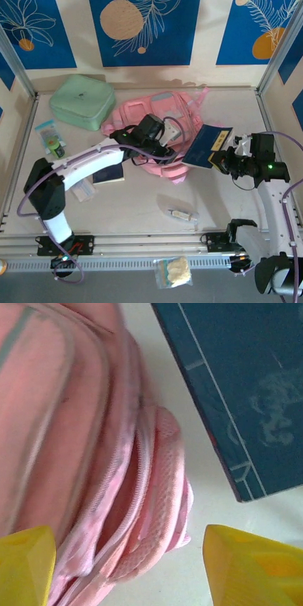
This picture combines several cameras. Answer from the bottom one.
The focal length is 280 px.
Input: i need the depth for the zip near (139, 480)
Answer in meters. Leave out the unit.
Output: 0.190
